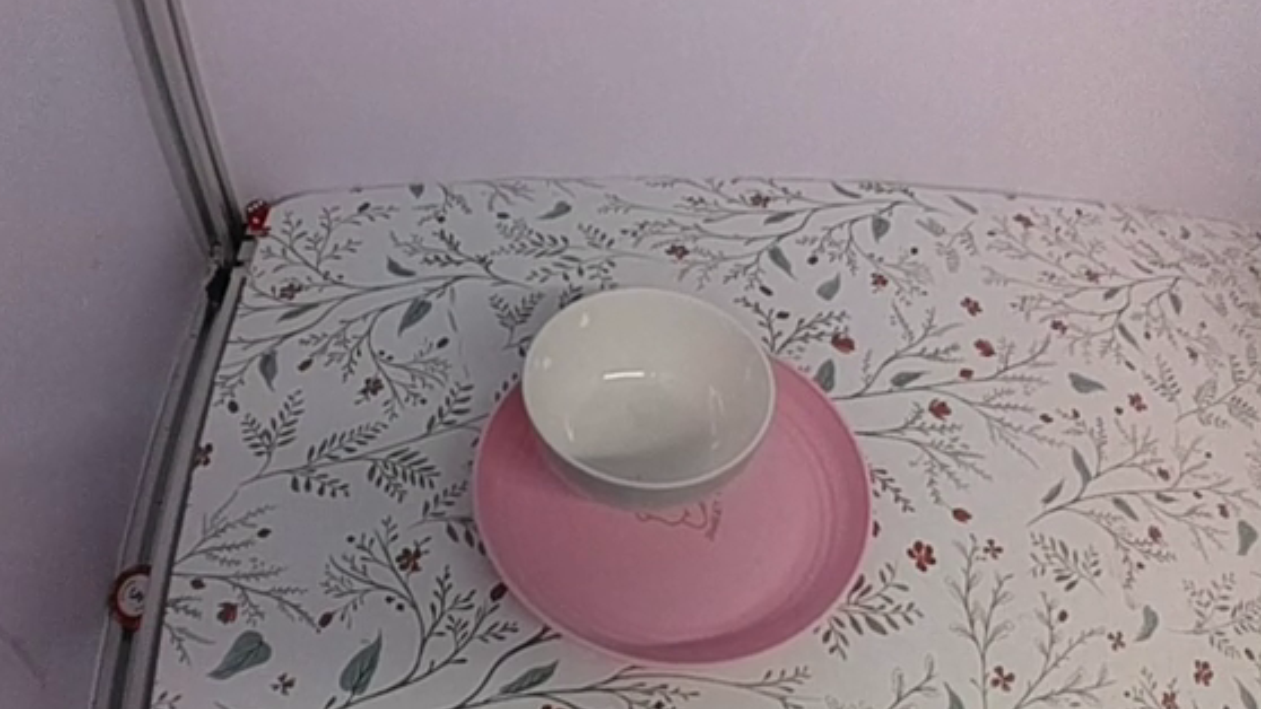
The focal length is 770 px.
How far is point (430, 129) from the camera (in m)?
0.513
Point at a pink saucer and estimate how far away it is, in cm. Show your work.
Location: (719, 579)
Opposite edges: (484, 538), (869, 501)
Size in pixels = √((869 − 484)² + (538 − 501)²) = 387 px
True size ≈ 19.2 cm
Depth = focal length × true size / size in pixels = 770 × 19.2 / 387 = 38.2 cm
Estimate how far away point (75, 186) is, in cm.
35.2
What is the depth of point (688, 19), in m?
0.462
